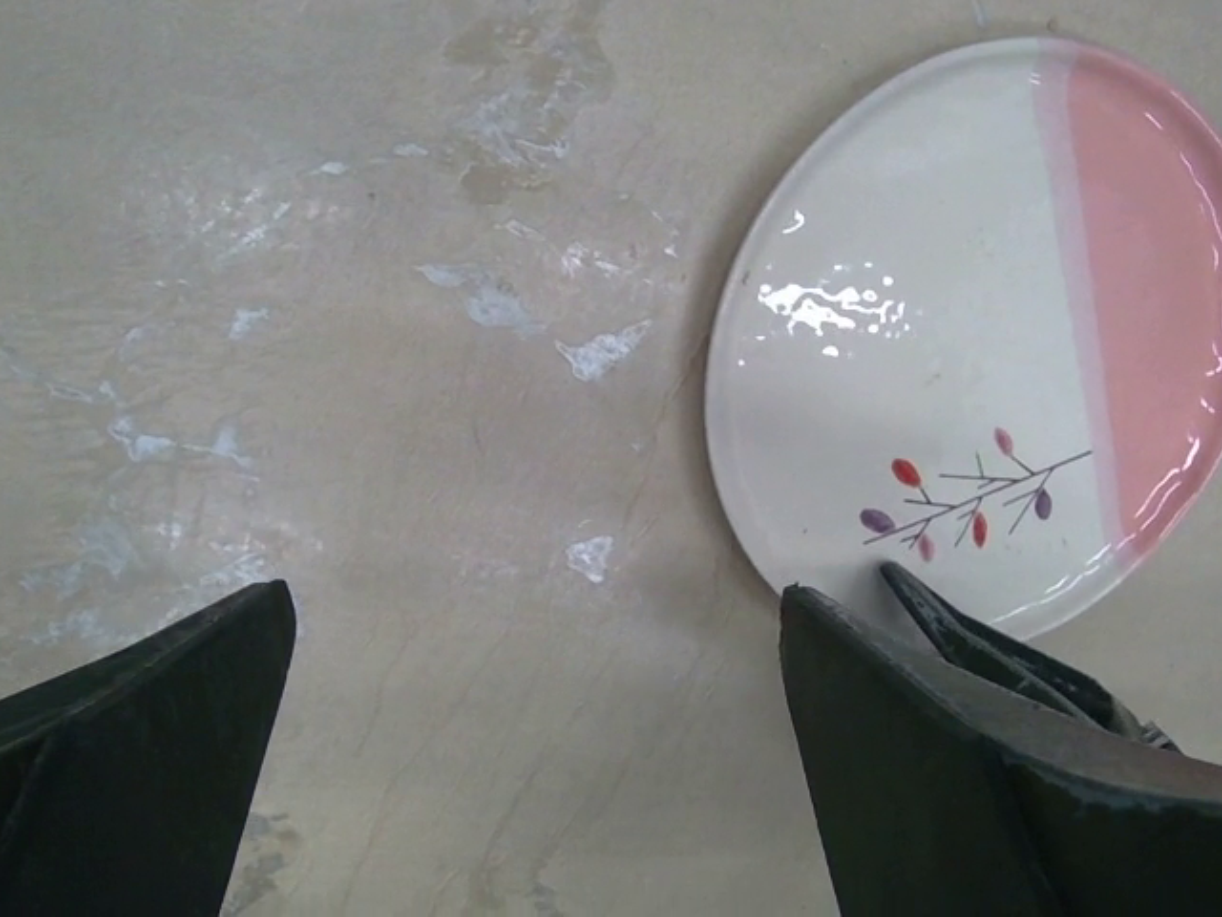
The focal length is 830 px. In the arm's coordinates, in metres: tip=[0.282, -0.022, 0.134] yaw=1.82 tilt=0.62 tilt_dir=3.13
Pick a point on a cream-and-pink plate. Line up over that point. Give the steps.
Cream-and-pink plate: at (988, 323)
Going straight down, the gripper lands at: (479, 445)
Error right in the image ≈ 0.179 m
Error up in the image ≈ 0.037 m
Image right, in the arm's axes = (cos(yaw), sin(yaw)) = (cos(1.82), sin(1.82)) = (-0.247, 0.969)
Image up, in the arm's axes = (-sin(yaw), cos(yaw)) = (-0.969, -0.247)
Move = error right · image right + error up · image up = 0.179 · (-0.247, 0.969) + 0.037 · (-0.969, -0.247) = (-0.080, 0.164) m
New position = tip + move = (0.282, -0.022) + (-0.080, 0.164) = (0.202, 0.142) m
Distance to move = √((-0.080)² + 0.164²) = 0.182 m
Lined up to begin with (within 0.02 m)? 0.182 ≥ 0.02, so no
